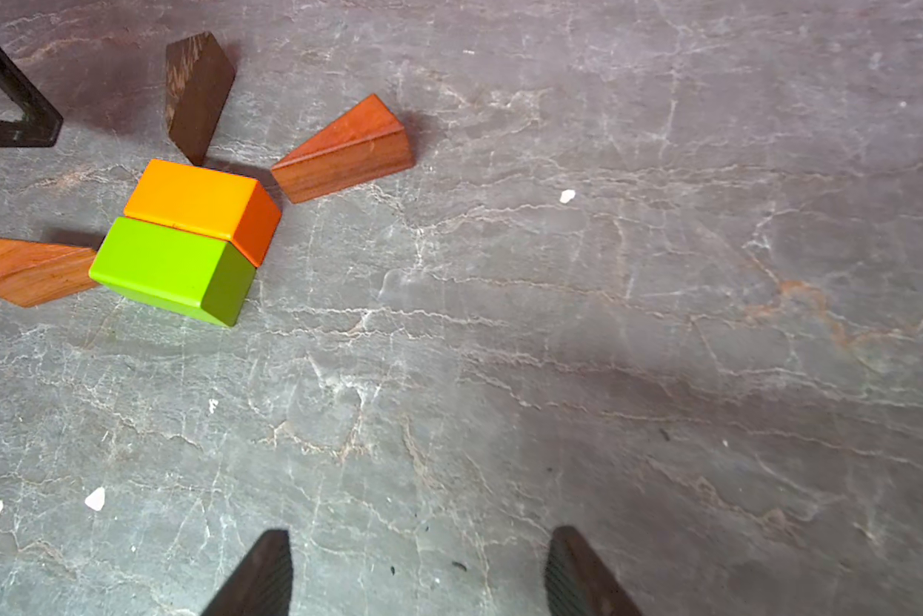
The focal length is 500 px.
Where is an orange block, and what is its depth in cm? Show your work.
Location: (195, 199)
Endpoints: (140, 178), (274, 230)
Size in pixels = √((274 - 140)² + (230 - 178)²) = 144 px
Real size ≈ 6.6 cm
Depth = focal length × real size / size in pixels = 500 × 6.6 / 144 = 22.9 cm
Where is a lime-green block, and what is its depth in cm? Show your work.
Location: (175, 270)
Endpoints: (101, 247), (247, 290)
Size in pixels = √((247 - 101)² + (290 - 247)²) = 152 px
Real size ≈ 6.7 cm
Depth = focal length × real size / size in pixels = 500 × 6.7 / 152 = 22.0 cm
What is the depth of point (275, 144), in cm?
27.1
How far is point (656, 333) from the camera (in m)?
0.20
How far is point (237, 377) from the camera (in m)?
0.22
